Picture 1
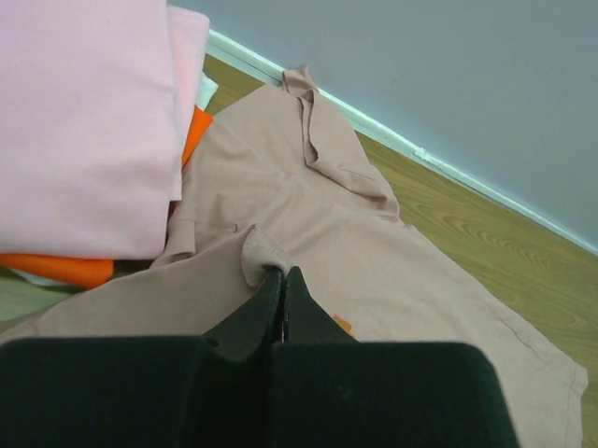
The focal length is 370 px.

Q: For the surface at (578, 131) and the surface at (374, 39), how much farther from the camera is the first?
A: About 6.6 centimetres further away.
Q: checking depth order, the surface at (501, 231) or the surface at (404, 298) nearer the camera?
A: The surface at (404, 298).
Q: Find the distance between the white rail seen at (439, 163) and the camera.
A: It's about 50.2 centimetres away.
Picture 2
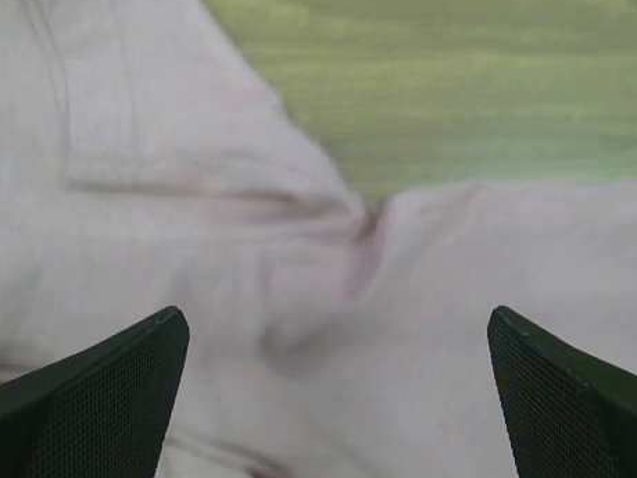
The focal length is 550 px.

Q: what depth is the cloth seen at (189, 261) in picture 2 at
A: About 22.9 centimetres from the camera.
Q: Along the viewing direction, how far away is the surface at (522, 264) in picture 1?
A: Estimated at 52.8 centimetres.
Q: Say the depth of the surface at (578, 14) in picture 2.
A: 23.6 centimetres from the camera.
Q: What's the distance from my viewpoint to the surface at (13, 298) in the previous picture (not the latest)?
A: 23.1 centimetres, roughly.
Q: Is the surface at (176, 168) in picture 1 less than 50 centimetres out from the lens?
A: yes
